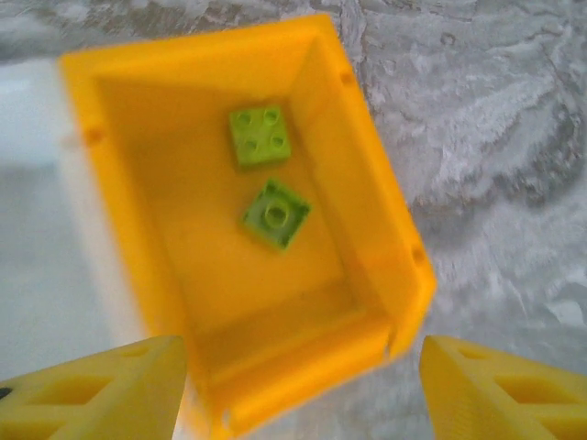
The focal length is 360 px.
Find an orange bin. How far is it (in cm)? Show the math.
Location: (367, 183)
Opposite edges: (185, 37), (325, 389)
Span in pixels = √((325 - 185)² + (389 - 37)²) = 379 px
Physical span ≈ 18.0 cm
Depth = focal length × physical span / span in pixels = 360 × 18.0 / 379 = 17.1 cm
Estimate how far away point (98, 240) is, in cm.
13.1
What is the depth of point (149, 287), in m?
0.132
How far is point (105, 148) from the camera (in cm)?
13.5
